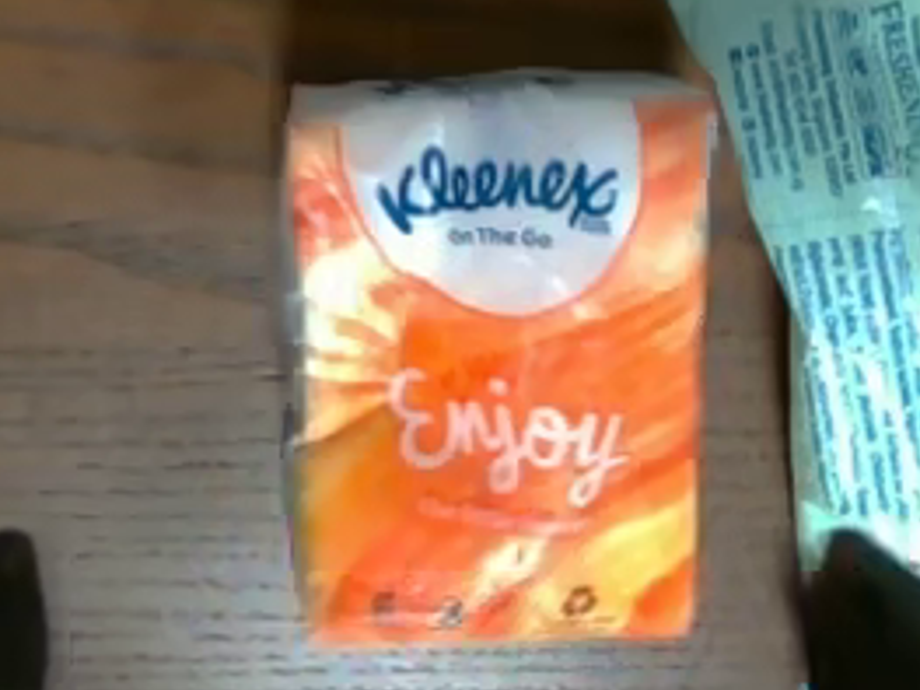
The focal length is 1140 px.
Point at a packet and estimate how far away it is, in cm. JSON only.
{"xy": [501, 190], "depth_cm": 13.5}
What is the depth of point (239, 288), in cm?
16.5
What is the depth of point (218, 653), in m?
0.178
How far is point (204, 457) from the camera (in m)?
0.171
